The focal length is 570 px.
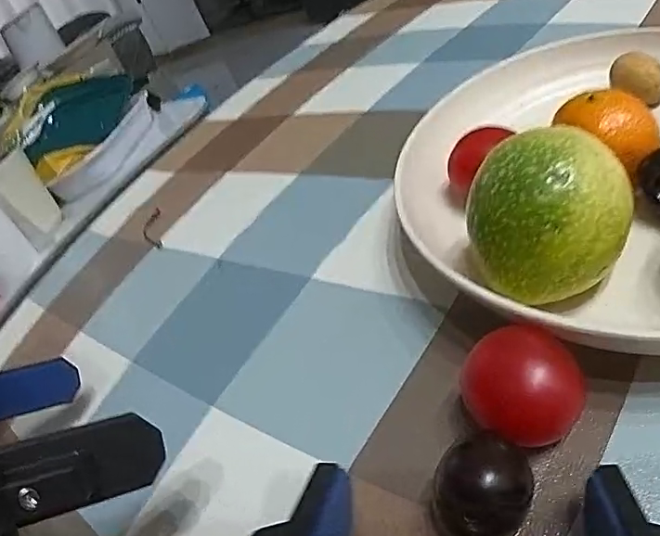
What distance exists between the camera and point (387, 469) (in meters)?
0.15

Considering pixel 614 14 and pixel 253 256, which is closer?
pixel 253 256

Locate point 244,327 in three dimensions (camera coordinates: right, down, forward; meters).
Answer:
(-0.035, 0.023, 0.231)

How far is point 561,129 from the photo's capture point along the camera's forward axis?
0.15 metres

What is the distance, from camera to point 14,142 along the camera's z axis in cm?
87.0

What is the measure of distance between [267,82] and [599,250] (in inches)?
15.05

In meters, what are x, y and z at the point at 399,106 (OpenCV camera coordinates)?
(0.038, -0.096, 0.328)

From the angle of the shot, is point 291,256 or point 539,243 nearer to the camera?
point 539,243

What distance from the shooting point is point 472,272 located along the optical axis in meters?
0.18

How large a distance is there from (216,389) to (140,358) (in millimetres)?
58

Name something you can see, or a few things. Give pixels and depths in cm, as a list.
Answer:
- dark plum [483,490]: 11.7 cm
- red tomato [521,384]: 12.8 cm

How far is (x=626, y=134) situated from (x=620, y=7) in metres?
0.24

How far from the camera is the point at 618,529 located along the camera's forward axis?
82 millimetres

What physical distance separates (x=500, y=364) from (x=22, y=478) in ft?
0.37

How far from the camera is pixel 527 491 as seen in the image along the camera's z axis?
11.9 centimetres

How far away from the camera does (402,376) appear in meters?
0.18

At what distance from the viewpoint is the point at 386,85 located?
0.36 m
